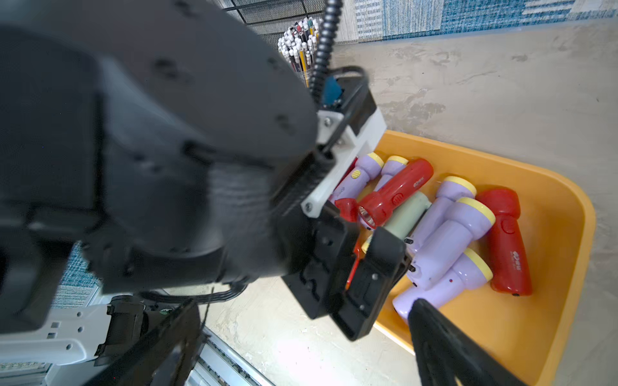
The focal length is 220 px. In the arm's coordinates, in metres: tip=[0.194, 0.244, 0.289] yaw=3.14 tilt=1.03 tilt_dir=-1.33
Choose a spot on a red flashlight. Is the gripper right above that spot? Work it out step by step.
Red flashlight: at (378, 204)
Spot straight below the gripper: (341, 318)
Gap right in the picture ≈ 0.031 m
Gap up in the picture ≈ 0.137 m
Picture right, in the arm's axes = (cos(yaw), sin(yaw)) = (cos(3.14), sin(3.14)) = (-1.000, 0.002)
Picture up, in the arm's axes = (-sin(yaw), cos(yaw)) = (-0.002, -1.000)
Move = gap right × picture right + gap up × picture up = 0.031 × (-1.000, 0.002) + 0.137 × (-0.002, -1.000) = (-0.031, -0.137) m
Goal = tip + move = (0.194, 0.244) + (-0.031, -0.137) = (0.163, 0.107) m
Distance to move = √((-0.031)² + (-0.137)²) = 0.140 m
Lined up (within 0.02 m)? 0.140 ≥ 0.02, so no
